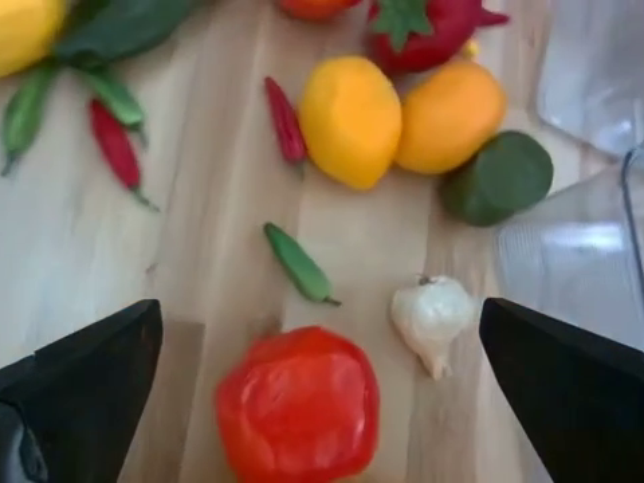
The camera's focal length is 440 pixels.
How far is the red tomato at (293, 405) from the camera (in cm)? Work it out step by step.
Real size ≈ 7.6 cm
Edge pixels: (216, 405), (377, 405)
Apparent size = 377 - 216 = 161 px
Distance = focal length × real size / apparent size = 440 × 7.6 / 161 = 20.8 cm
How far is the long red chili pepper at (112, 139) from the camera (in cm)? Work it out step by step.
Real size ≈ 6.5 cm
Edge pixels: (92, 99), (146, 206)
Apparent size = √((146 - 92)² + (206 - 99)²) = 120 px
Distance = focal length × real size / apparent size = 440 × 6.5 / 120 = 23.8 cm
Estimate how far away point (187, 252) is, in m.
0.245
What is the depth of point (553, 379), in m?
0.082
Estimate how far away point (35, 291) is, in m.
0.222
